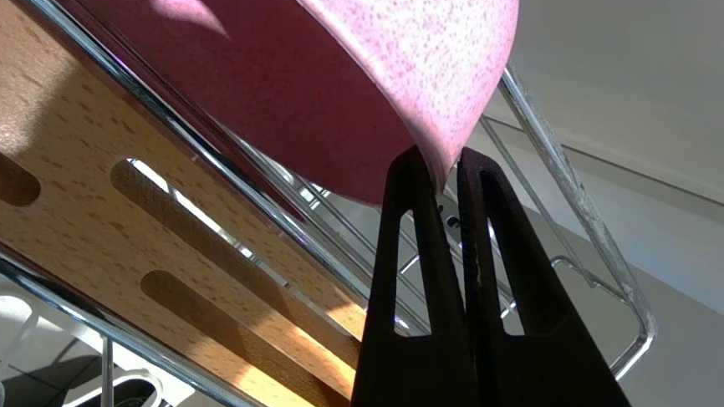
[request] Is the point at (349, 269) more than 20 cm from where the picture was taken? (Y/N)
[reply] N
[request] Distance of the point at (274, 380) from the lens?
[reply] It's 16.5 cm away.
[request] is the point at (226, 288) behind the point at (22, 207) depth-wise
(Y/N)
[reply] Y
